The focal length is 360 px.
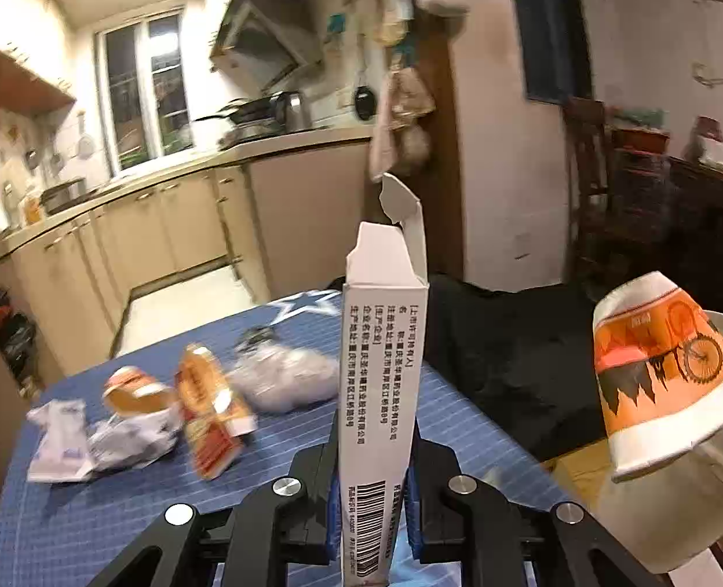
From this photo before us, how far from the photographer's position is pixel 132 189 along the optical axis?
6.580ft

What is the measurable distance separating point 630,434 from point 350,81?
5.070 ft

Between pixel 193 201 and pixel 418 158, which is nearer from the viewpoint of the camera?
pixel 418 158

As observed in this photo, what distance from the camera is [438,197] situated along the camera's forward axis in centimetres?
107.7

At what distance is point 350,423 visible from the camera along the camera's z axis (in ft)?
0.24

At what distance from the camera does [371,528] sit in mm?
81

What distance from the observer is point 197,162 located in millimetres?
2241

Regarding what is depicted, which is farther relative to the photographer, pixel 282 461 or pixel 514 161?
pixel 514 161

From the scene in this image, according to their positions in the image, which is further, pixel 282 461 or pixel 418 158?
pixel 418 158

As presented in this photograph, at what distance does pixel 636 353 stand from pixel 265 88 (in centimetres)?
239.6

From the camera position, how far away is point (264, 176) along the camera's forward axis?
3.363ft

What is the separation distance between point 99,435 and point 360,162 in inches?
42.51

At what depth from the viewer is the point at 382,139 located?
3.264 feet

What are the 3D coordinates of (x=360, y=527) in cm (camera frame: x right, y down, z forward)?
(-0.1, 6.2, 8.0)

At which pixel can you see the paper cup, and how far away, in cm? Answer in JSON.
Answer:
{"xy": [663, 375], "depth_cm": 11.1}

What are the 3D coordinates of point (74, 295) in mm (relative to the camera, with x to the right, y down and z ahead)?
(-1204, -23, 1134)

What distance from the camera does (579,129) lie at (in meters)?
1.18

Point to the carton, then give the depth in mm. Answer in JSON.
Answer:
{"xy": [381, 393], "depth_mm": 74}

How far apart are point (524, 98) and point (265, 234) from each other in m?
1.01

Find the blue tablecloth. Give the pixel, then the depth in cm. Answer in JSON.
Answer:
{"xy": [101, 513], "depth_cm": 22.0}
